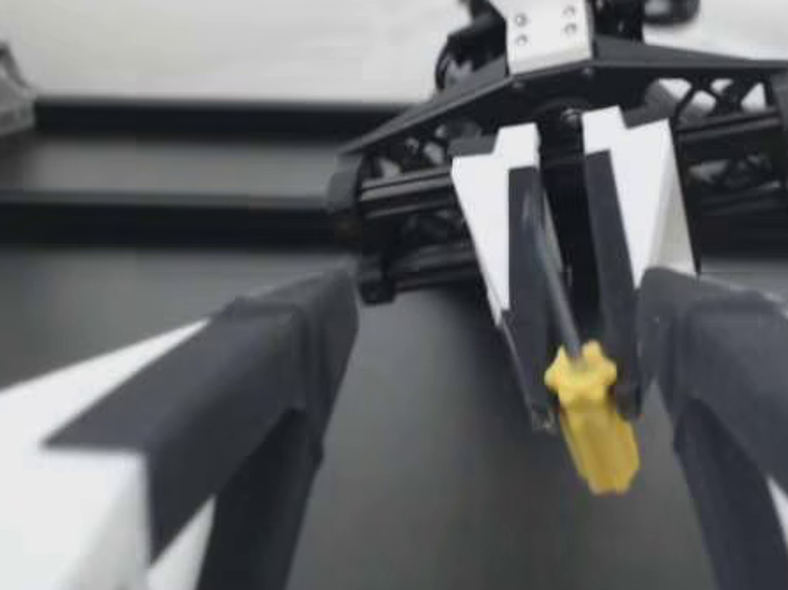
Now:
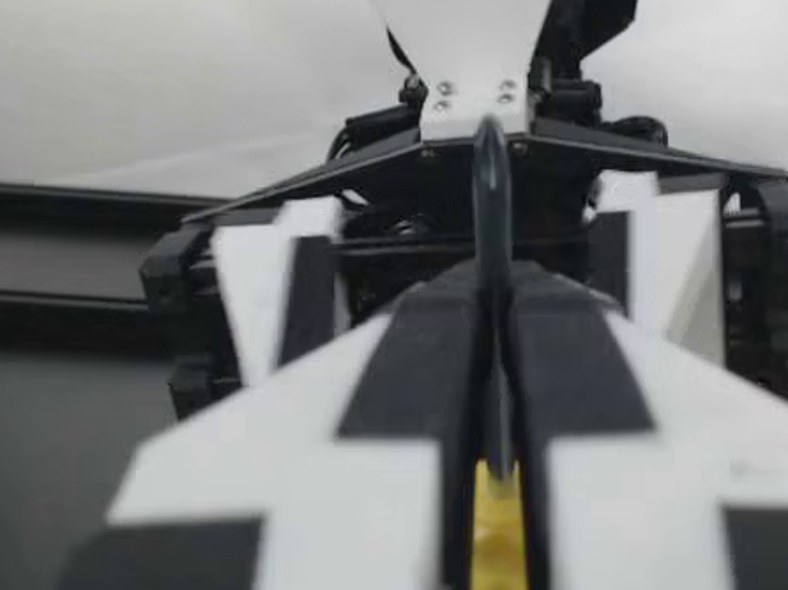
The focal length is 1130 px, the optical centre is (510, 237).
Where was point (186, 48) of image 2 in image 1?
out of view
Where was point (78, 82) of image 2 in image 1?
out of view
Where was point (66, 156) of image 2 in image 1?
[142, 68]
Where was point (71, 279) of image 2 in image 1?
[159, 181]
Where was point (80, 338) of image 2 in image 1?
[172, 233]
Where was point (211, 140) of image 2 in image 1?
[276, 45]
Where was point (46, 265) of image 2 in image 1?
[135, 170]
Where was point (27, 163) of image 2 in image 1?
[107, 76]
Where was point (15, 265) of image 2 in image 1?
[106, 171]
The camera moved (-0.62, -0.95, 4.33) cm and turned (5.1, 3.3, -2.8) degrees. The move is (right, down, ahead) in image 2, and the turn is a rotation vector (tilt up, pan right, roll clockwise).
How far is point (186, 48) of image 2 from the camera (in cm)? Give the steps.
Same point in image 1: out of view, so can't triangulate
Estimated depth ~ 86.9 cm
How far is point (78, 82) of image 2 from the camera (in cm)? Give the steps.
Same point in image 1: out of view, so can't triangulate
Estimated depth ~ 85.1 cm
